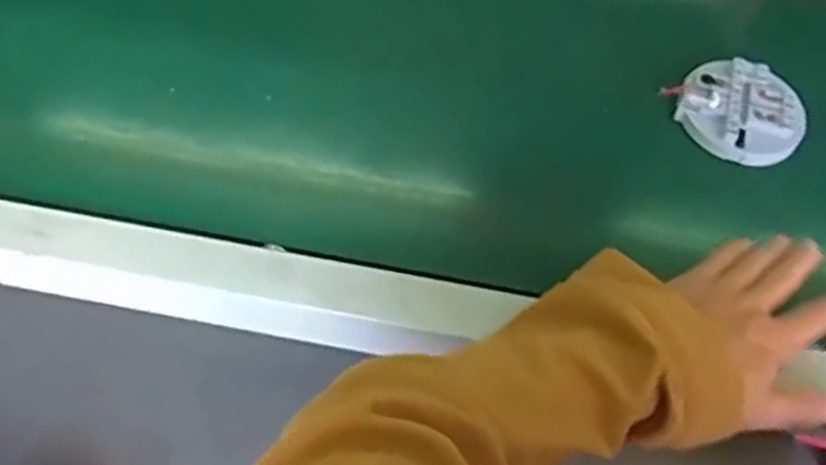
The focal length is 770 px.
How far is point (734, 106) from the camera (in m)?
0.652
